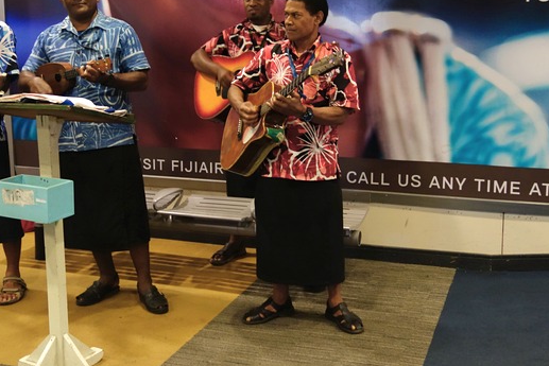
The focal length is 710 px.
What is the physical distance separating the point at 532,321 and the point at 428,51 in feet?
5.46

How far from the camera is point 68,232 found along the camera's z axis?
3.75 metres

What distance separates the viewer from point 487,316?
3675 mm

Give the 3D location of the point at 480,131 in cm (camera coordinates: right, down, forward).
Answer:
(124, -31, 421)

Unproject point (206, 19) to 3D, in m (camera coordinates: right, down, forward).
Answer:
(-0.46, -1.10, 4.68)

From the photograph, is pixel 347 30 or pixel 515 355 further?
pixel 347 30

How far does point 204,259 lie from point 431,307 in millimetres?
1579

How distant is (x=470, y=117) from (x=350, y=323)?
153cm

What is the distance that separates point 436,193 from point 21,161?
313 cm

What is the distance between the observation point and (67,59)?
352 cm

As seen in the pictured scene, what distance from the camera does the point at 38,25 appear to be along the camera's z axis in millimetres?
5147

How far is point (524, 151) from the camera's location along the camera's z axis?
4.16m

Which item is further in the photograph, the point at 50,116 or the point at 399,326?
the point at 399,326

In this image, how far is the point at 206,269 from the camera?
14.7ft

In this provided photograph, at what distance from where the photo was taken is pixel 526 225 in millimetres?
4262

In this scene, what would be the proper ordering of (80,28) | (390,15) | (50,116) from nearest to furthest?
(50,116), (80,28), (390,15)

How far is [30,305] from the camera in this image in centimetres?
394

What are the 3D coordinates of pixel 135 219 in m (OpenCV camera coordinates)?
(-0.73, 0.19, 3.73)

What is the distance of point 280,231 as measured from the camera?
3420 mm

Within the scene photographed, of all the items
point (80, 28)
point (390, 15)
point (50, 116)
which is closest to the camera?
point (50, 116)

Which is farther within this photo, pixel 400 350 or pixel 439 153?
pixel 439 153

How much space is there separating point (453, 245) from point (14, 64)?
281 centimetres

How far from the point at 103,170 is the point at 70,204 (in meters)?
0.77
